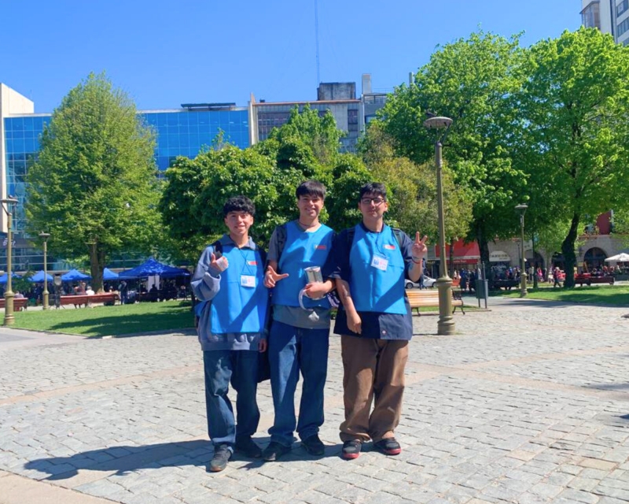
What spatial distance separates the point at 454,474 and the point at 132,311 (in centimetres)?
2249

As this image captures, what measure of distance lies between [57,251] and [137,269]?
17.2ft

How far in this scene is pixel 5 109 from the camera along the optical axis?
65062 millimetres

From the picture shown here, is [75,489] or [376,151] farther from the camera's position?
[376,151]

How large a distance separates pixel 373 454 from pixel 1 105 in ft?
239

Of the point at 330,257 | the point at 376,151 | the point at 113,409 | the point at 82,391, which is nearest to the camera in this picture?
the point at 330,257

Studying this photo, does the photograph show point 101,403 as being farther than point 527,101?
No

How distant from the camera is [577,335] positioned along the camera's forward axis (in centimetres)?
1138

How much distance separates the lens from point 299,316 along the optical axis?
4.07 meters

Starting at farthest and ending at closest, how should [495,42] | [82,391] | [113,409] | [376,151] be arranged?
[495,42] → [376,151] → [82,391] → [113,409]

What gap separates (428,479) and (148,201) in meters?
35.7

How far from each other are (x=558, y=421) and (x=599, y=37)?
30.4m

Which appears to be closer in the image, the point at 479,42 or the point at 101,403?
the point at 101,403

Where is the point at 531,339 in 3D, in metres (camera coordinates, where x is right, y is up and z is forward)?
(4.18, -1.68, 10.88)

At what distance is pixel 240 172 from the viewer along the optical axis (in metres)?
13.6

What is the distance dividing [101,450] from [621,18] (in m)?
80.0

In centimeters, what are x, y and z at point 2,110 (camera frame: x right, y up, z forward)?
(-3575, 1619, 6462)

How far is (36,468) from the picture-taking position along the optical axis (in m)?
4.28

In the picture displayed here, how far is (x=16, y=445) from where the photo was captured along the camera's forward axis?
4.96 meters

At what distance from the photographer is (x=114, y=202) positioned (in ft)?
115

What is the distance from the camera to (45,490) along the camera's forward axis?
3.82 meters

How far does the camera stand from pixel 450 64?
31.6 meters

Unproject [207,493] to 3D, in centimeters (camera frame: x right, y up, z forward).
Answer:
(-68, -154, 359)
